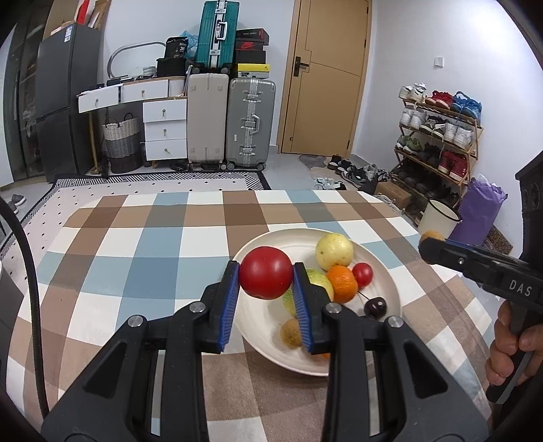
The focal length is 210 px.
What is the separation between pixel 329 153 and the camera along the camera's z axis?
9.866ft

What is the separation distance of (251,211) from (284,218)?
0.07 m

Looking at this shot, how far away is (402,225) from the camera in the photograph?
0.44m

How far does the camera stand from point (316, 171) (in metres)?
2.31

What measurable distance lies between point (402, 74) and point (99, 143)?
3.74m

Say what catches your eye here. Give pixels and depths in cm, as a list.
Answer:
- tomato [265, 277]: 11.5 cm
- cream bowl [392, 294]: 23.1 cm

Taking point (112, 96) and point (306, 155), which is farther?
point (306, 155)

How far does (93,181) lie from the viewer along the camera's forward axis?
1.51 metres

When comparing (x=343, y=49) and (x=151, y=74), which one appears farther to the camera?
(x=343, y=49)

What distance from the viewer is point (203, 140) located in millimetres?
1813

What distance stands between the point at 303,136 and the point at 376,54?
1.90 m

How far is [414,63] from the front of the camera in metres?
1.56

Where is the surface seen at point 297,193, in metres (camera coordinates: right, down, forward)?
(0.078, -0.049, 0.507)

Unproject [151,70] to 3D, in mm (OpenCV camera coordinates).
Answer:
(-1119, -1396, 1459)

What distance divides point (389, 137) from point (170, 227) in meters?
2.86

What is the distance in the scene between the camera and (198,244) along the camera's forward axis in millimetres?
314

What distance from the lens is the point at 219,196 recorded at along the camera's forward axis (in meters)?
0.45

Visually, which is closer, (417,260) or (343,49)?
(417,260)
